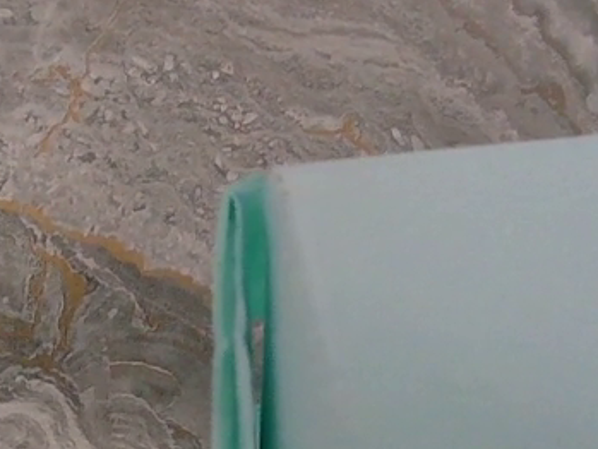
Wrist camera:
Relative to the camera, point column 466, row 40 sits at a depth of 0.187 meters.
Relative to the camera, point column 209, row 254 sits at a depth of 0.155 meters.
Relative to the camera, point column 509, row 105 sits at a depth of 0.190 meters.
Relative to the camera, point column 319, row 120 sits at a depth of 0.169 meters.
